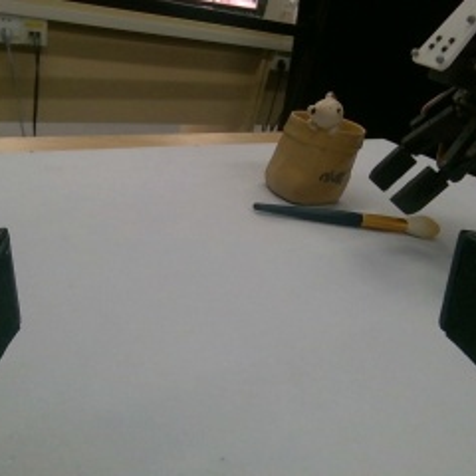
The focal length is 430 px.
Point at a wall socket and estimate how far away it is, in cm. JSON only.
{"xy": [18, 26], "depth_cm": 143.0}
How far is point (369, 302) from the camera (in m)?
0.300
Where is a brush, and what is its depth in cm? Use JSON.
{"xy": [419, 225], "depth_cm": 40.4}
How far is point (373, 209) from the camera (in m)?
0.456
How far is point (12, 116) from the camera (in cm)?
157.3
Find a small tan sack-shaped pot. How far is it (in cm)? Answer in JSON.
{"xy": [312, 163], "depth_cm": 40.6}
